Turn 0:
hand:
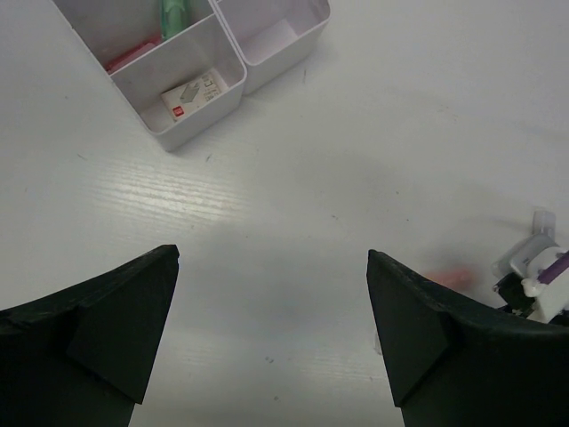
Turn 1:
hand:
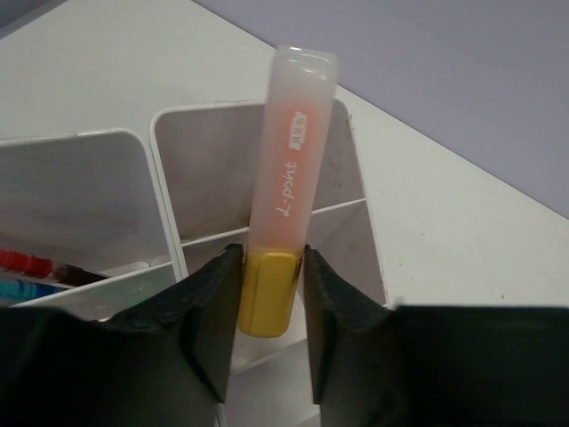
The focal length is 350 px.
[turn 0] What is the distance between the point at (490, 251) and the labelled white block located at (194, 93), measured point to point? 15 inches
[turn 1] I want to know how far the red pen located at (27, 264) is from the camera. 6 inches
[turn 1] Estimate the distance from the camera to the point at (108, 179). 5 inches
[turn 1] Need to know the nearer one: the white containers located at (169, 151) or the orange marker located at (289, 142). the orange marker
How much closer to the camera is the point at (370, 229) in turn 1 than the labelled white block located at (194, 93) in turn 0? 6 inches
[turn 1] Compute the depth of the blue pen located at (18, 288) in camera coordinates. 5 inches
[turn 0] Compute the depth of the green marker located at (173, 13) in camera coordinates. 11 inches
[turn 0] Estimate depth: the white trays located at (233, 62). 12 inches
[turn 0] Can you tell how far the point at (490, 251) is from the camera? 16 inches
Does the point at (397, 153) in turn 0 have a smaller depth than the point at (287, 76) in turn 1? no
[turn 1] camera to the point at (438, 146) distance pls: 15 inches
